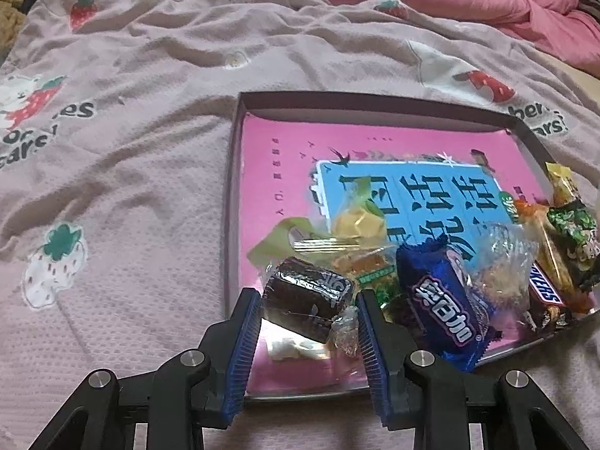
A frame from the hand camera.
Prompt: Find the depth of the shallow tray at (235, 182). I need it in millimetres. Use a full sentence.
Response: The shallow tray at (235, 182) lies at roughly 205 mm from the camera.

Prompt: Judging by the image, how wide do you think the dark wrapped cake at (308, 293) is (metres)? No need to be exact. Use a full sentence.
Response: The physical width of the dark wrapped cake at (308, 293) comes out to 0.03 m.

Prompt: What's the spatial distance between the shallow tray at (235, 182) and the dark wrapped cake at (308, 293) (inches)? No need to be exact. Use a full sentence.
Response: The straight-line distance between the shallow tray at (235, 182) and the dark wrapped cake at (308, 293) is 5 in.

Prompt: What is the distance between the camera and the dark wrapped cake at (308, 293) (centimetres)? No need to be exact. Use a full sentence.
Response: The depth of the dark wrapped cake at (308, 293) is 11 cm.

